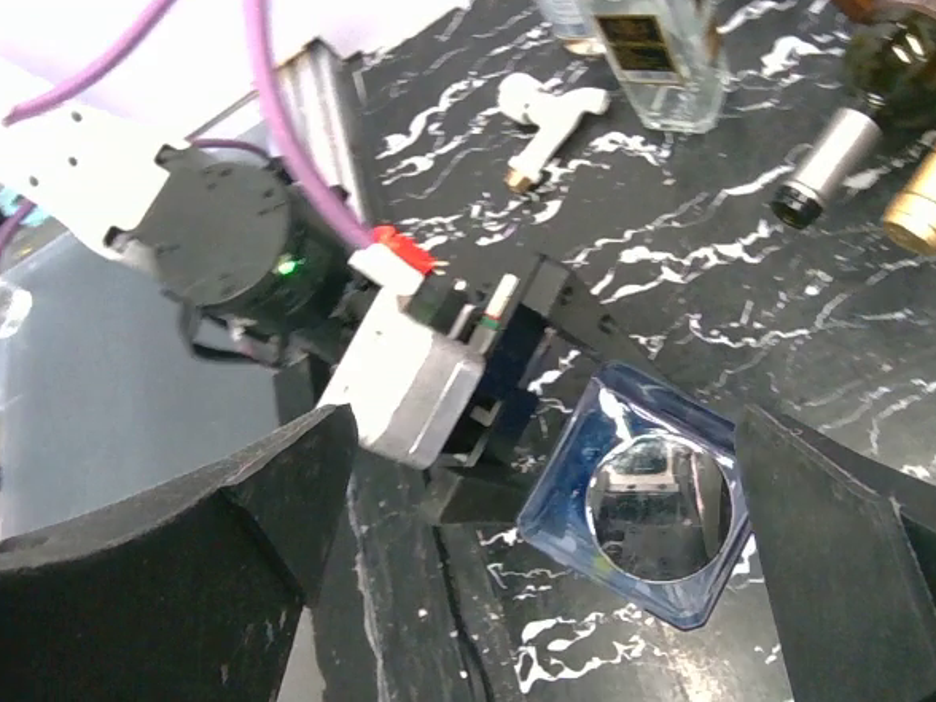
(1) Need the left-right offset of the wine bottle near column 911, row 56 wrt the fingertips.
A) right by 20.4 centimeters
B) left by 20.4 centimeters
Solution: A
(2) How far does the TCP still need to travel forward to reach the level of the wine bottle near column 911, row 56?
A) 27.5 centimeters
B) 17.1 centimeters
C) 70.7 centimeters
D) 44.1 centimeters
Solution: A
